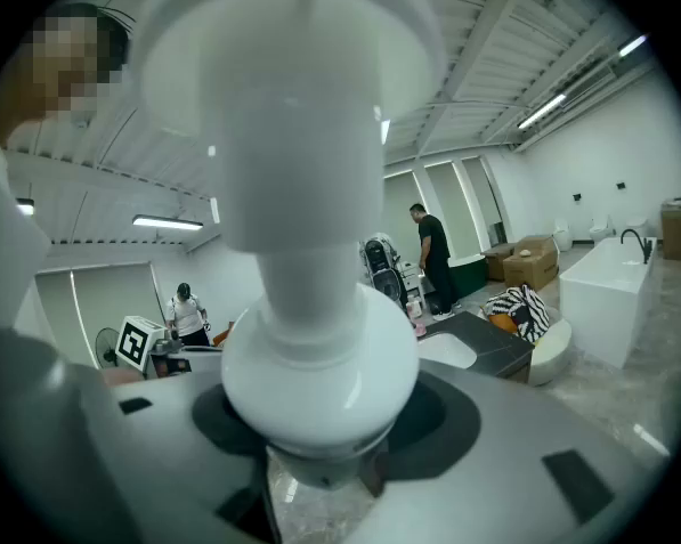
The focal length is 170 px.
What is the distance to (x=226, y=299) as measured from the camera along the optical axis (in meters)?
3.44

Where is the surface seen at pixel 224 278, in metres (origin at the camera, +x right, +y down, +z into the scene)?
(-2.613, 0.154, 3.412)

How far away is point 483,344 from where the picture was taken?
55.5 cm

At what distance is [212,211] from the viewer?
7.519ft

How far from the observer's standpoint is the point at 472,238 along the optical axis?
120.90 inches

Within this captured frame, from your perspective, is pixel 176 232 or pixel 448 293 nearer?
pixel 448 293

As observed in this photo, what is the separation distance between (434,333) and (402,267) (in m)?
2.21

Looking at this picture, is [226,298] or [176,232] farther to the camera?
[226,298]

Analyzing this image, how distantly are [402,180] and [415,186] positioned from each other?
0.30 m

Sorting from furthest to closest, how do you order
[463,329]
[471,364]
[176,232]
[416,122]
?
[176,232] > [416,122] > [463,329] > [471,364]

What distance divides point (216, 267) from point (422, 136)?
16.056 ft

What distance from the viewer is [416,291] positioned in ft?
9.07

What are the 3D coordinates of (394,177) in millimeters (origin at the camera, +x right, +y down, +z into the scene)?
(1088, -1899, 3145)

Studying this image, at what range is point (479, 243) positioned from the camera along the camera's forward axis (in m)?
3.06

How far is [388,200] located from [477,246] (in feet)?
6.95

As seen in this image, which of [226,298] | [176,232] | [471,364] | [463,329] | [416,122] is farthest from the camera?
[226,298]

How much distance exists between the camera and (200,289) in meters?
3.48

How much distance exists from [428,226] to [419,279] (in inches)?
37.80

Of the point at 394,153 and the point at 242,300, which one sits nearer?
the point at 394,153

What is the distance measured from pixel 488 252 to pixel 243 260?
187.76 inches

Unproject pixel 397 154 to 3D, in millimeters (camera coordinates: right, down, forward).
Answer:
(1072, -2173, 2765)

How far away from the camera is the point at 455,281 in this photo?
8.263ft

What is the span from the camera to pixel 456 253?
3136mm
